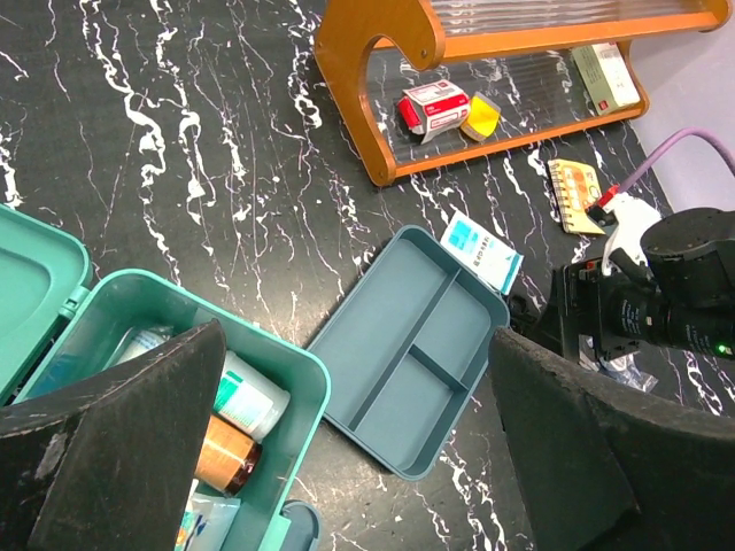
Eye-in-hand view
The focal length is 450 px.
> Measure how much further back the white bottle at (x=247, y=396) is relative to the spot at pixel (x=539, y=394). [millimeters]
Roughly 240 millimeters.
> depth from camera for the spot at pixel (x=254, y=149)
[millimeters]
Close to 460 millimeters.
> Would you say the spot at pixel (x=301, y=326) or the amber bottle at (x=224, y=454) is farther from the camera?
The spot at pixel (x=301, y=326), by depth.
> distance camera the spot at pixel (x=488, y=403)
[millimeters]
About 475 millimeters.
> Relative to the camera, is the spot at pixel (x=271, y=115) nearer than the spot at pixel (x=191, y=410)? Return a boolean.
False
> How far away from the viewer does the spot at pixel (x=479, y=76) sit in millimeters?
The camera is 615 millimeters from the spot at pixel (x=479, y=76).
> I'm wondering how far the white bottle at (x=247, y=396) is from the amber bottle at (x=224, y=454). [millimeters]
It's about 44 millimeters.
